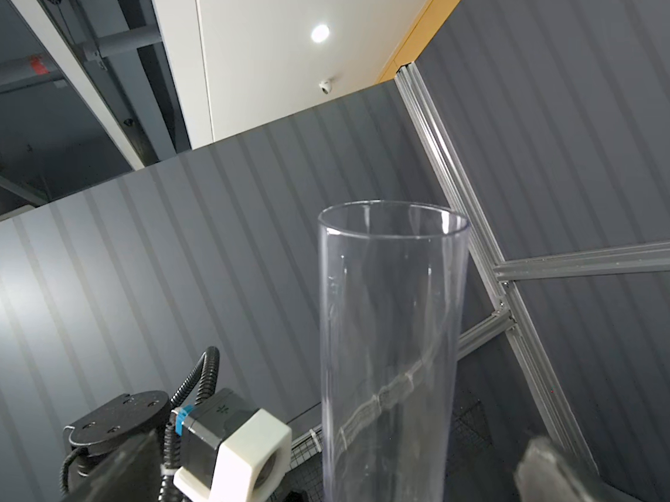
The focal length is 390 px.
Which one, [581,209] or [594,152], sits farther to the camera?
[581,209]

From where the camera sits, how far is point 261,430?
0.617 ft

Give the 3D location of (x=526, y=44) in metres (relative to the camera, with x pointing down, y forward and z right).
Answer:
(-0.306, 0.604, 0.301)

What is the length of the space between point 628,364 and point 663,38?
0.496m

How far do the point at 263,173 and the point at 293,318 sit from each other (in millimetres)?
274

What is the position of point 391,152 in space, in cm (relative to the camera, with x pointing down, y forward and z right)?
(-20.7, 86.3, 12.3)

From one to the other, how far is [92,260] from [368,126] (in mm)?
587

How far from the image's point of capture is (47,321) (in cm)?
66.6

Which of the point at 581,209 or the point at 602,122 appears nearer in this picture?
the point at 602,122

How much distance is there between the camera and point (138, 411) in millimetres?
259

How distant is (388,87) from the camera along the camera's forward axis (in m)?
0.881

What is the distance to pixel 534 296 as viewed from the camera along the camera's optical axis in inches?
32.41

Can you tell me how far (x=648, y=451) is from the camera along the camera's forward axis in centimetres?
72.1

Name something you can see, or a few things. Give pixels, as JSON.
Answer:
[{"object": "glass", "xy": [387, 378]}]

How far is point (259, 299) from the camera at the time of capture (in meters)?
0.755

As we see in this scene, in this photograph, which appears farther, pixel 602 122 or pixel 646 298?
pixel 646 298

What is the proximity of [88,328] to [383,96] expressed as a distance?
0.719 meters

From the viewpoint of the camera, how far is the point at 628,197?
0.562 m
